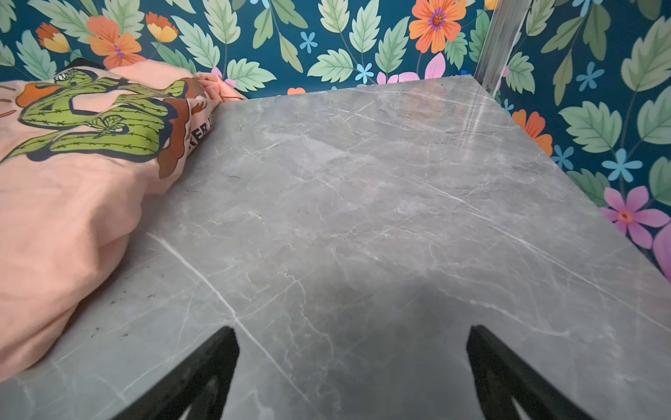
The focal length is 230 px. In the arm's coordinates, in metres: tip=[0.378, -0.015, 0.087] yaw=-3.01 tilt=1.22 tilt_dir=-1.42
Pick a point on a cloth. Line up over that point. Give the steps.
Cloth: pixel (103, 132)
Where the gripper would land: (356, 374)
Error right in the image ≈ -0.220 m
Error up in the image ≈ 0.163 m
Image right, in the arm's axes = (cos(yaw), sin(yaw)) = (cos(-3.01), sin(-3.01)) = (-0.991, -0.131)
Image up, in the arm's axes = (-sin(yaw), cos(yaw)) = (0.131, -0.991)
Move = error right * image right + error up * image up = -0.220 * (-0.991, -0.131) + 0.163 * (0.131, -0.991) = (0.239, -0.133) m
Target = tip + move = (0.378, -0.015) + (0.239, -0.133) = (0.617, -0.148) m
Length of the move = sqrt(0.239^2 + (-0.133)^2) = 0.274 m
Lined up before the move (within 0.02 m)? 0.274 >= 0.02, so no
